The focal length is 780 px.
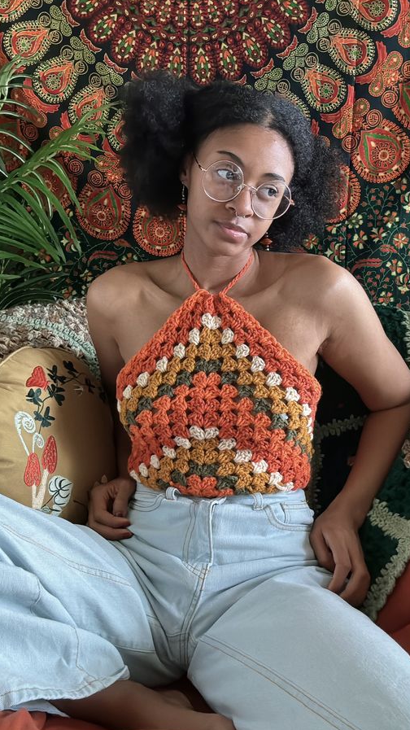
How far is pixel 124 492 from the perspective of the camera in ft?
4.86

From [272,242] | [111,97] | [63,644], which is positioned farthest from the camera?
[111,97]

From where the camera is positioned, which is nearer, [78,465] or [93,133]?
[78,465]

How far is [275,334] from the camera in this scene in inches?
54.0

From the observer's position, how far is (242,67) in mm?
1887

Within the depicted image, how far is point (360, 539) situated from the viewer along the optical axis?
1406mm

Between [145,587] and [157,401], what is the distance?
0.31 metres

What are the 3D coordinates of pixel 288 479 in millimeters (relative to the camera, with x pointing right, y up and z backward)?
(144, -198, -1353)

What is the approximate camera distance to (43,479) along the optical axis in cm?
144

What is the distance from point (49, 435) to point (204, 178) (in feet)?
1.81

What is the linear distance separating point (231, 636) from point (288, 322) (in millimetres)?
528

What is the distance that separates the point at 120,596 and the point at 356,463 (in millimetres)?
499

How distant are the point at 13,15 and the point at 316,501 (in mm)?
1351

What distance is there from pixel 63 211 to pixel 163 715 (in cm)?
109

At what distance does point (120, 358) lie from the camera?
1.56 meters

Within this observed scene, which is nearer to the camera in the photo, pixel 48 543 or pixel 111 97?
pixel 48 543

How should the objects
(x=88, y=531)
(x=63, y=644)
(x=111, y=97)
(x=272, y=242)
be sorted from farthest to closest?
(x=111, y=97) > (x=272, y=242) > (x=88, y=531) > (x=63, y=644)

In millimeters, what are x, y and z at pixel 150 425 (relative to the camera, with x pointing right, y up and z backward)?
(-95, -104, -1359)

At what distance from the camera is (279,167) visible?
4.45 ft

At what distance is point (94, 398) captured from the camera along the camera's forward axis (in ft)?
5.10

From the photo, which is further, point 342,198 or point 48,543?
point 342,198

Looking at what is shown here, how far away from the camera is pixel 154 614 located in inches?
50.7

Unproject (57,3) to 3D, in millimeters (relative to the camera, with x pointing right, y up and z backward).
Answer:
(-360, 881, -1864)
